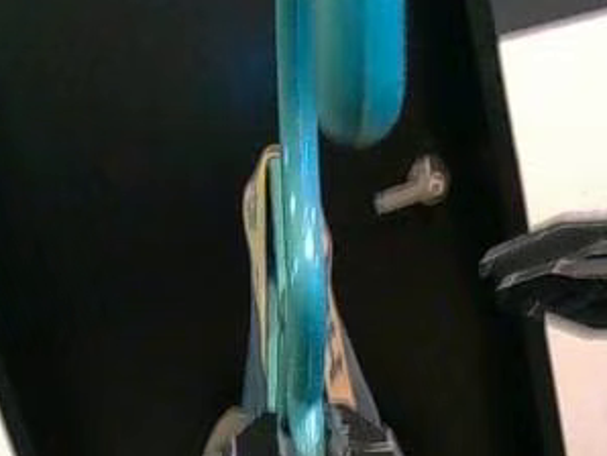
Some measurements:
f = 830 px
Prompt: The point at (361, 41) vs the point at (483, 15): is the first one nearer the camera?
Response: Yep

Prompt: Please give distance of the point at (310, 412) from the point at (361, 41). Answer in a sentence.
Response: The distance of the point at (310, 412) from the point at (361, 41) is about 4.1 centimeters.

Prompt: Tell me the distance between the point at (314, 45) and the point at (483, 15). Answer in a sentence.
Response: The actual distance between the point at (314, 45) and the point at (483, 15) is close to 111.3 centimeters.

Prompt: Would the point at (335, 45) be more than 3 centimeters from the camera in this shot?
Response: Yep

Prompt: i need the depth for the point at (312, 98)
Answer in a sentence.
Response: Relative to the camera, the point at (312, 98) sits at a depth of 8.6 centimeters.

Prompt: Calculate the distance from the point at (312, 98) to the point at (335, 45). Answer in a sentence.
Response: Measured point to point, the point at (312, 98) and the point at (335, 45) are 0.8 centimeters apart.

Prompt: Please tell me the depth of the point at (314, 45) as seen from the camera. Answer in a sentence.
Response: The camera is separated from the point at (314, 45) by 8.1 centimeters.

